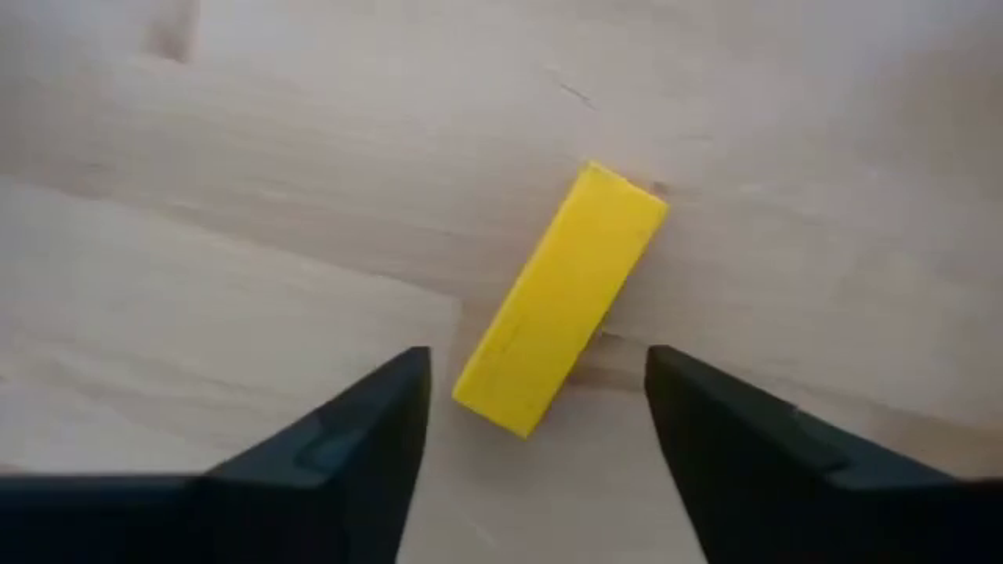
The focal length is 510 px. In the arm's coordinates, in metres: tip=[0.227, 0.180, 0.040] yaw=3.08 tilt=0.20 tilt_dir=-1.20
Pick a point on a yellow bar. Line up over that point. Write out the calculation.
Yellow bar: at (560, 303)
Spot straight below the gripper: (551, 345)
Offset right in the picture: about 0.001 m
Offset up in the picture: about 0.011 m
Picture right, in the arm's axes = (cos(yaw), sin(yaw)) = (cos(3.08), sin(3.08)) = (-0.998, 0.062)
Picture up, in the arm's axes = (-sin(yaw), cos(yaw)) = (-0.062, -0.998)
Move = offset right * picture right + offset up * picture up = 0.001 * (-0.998, 0.062) + 0.011 * (-0.062, -0.998) = (-0.002, -0.011) m
Goal = tip + move = (0.227, 0.180) + (-0.002, -0.011) = (0.225, 0.169) m
Distance to move = sqrt((-0.002)^2 + (-0.011)^2) = 0.011 m
Lined up before moving (within 0.02 m)? 0.011 < 0.02, so yes
